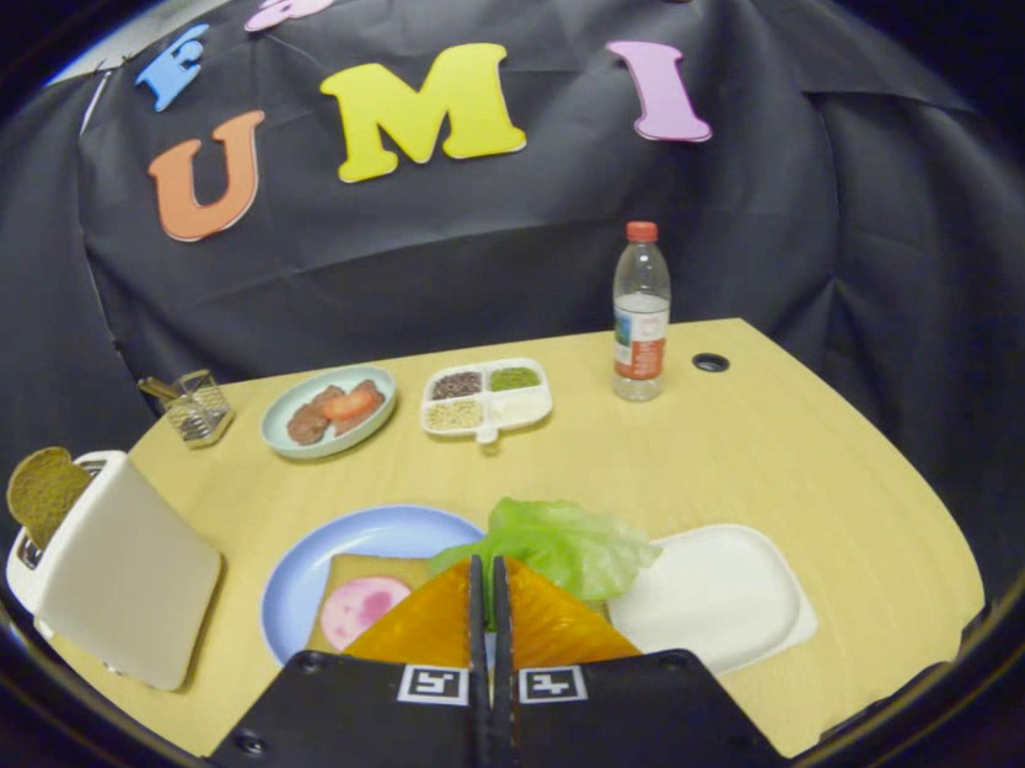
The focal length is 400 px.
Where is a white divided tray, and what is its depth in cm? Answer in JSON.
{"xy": [488, 399], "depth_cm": 48.8}
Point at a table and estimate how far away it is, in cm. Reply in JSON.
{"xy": [811, 442], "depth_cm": 33.5}
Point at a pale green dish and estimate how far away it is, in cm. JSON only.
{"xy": [326, 412], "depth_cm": 49.8}
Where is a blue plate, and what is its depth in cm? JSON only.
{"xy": [320, 553], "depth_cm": 28.8}
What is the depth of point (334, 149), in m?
0.558
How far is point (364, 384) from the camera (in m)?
0.557
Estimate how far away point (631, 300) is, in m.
0.397
